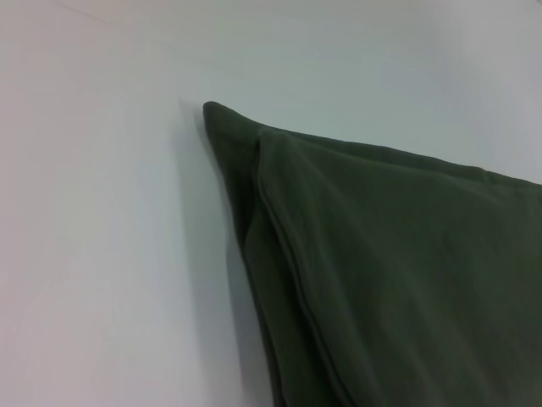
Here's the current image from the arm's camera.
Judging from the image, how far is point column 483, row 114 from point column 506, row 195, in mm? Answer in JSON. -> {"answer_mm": 120}
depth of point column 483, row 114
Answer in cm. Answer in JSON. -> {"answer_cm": 48.7}
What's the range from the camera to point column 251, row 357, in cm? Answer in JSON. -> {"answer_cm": 21.0}
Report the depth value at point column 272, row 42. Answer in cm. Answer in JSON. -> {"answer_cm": 37.1}
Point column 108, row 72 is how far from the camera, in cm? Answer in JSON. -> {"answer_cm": 26.8}
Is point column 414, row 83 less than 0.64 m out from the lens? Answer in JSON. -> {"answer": true}
